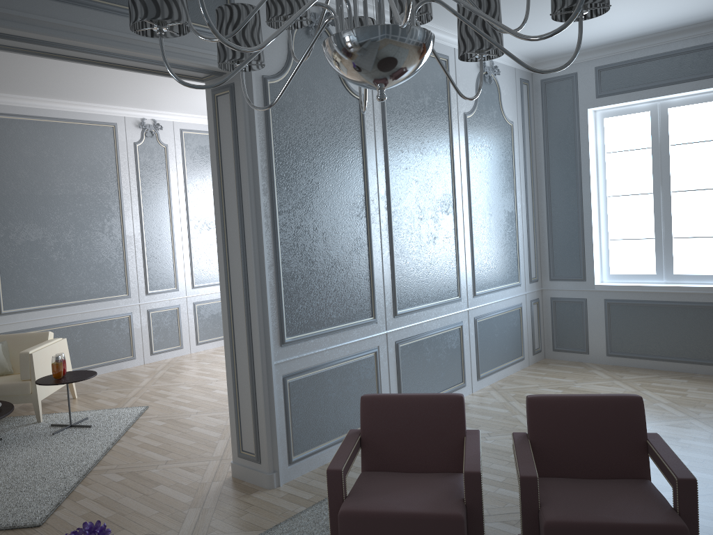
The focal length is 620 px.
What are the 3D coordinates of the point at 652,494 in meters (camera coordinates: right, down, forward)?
(1.05, 0.85, 2.20)

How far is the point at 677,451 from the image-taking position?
11.3 feet

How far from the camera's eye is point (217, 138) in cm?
332

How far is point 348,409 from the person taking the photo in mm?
3730

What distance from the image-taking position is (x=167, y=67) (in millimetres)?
1251

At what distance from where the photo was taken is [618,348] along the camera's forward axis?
5.38 m

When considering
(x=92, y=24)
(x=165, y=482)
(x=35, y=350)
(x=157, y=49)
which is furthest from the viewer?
(x=35, y=350)

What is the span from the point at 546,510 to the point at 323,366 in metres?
1.70

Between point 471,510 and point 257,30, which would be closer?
point 257,30

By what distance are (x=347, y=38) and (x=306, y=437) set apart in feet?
8.84

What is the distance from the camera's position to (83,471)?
3.66 m

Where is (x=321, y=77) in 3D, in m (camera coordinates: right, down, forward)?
(-0.20, -1.04, 3.58)

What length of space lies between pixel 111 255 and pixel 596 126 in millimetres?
4915

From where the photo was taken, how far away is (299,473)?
342cm

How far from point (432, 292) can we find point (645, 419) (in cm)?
212

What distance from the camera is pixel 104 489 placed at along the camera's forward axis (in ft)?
11.2

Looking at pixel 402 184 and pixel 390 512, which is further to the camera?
pixel 402 184

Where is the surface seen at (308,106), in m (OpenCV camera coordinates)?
(-0.27, -0.85, 3.51)

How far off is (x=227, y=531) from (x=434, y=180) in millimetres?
2695

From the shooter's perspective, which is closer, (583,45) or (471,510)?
(471,510)

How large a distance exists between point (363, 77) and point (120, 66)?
207 centimetres

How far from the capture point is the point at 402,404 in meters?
2.64

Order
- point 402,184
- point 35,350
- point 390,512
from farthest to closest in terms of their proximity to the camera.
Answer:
point 35,350 → point 402,184 → point 390,512
